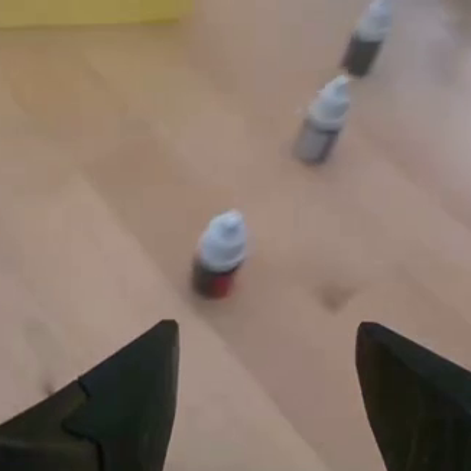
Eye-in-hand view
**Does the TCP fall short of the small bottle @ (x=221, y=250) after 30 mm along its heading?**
Yes

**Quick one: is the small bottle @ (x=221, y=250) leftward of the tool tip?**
Yes

